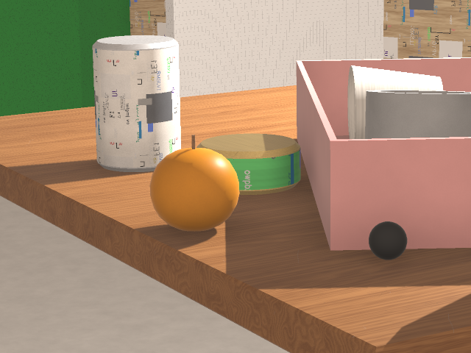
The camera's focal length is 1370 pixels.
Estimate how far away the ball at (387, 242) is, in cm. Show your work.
Actual span ≈ 2.5 cm
Opposite edges: (387, 221), (387, 259)
Span in the image = 259 - 221 = 38 px
Distance = focal length · actual span / span in the image = 1370 · 2.5 / 38 = 90.1 cm
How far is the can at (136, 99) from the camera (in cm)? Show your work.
Actual span ≈ 12.0 cm
Opposite edges: (135, 35), (138, 171)
Span in the image = √((138 - 135)² + (171 - 35)²) = 136 px
Distance = focal length · actual span / span in the image = 1370 · 12.0 / 136 = 120.9 cm
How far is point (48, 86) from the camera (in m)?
5.539
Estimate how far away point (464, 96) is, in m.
1.067
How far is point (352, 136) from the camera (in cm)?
125.4
